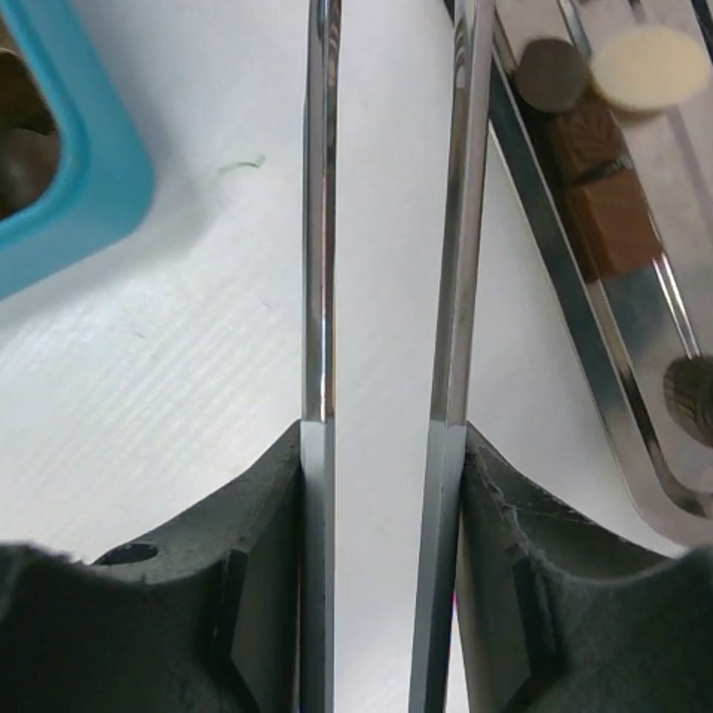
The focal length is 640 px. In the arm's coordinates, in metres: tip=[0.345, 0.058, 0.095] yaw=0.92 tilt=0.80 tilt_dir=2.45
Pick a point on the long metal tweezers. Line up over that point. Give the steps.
Long metal tweezers: at (432, 646)
Going straight down, the gripper lands at: (376, 382)
Gap right in the picture ≈ 0.008 m
Gap up in the picture ≈ -0.032 m
Picture right, in the arm's axes = (cos(yaw), sin(yaw)) = (cos(0.92), sin(0.92)) = (0.606, 0.796)
Picture up, in the arm's axes = (-sin(yaw), cos(yaw)) = (-0.796, 0.606)
Move = gap right × picture right + gap up × picture up = 0.008 × (0.606, 0.796) + (-0.032) × (-0.796, 0.606) = (0.030, -0.013) m
New position = tip + move = (0.345, 0.058) + (0.030, -0.013) = (0.375, 0.045) m
Distance to move = √(0.030² + (-0.013)²) = 0.033 m
Lined up before moving (within 0.02 m)? 0.033 ≥ 0.02, so no
